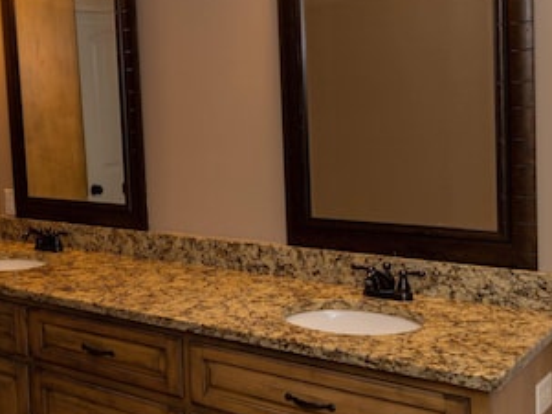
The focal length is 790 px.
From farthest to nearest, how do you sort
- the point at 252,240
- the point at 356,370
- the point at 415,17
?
the point at 252,240, the point at 415,17, the point at 356,370

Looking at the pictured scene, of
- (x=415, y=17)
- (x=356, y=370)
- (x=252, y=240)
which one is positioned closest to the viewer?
(x=356, y=370)

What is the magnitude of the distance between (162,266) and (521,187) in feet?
4.21

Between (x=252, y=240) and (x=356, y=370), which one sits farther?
(x=252, y=240)

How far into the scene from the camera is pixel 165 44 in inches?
111

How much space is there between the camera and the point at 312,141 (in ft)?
8.29

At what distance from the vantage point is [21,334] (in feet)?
8.57

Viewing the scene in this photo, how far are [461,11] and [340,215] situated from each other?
0.71 meters

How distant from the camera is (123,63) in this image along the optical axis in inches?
114

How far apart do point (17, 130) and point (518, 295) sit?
6.94ft

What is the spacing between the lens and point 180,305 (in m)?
2.33

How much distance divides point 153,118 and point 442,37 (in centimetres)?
114

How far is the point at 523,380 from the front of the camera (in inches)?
78.1

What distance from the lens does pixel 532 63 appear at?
2.14 m

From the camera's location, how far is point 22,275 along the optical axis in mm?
2762

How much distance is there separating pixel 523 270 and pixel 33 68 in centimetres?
206

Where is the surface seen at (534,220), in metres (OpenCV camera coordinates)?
(0.68, 0.03, 2.20)

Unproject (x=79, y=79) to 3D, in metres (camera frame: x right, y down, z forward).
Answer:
(-0.78, -0.51, 3.06)

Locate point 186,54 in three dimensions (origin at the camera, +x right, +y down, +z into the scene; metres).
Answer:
(-0.32, -0.55, 2.77)

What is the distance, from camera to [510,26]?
214 centimetres

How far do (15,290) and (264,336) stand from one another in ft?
3.24

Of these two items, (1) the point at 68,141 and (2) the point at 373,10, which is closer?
(2) the point at 373,10

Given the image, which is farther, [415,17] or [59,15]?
[59,15]
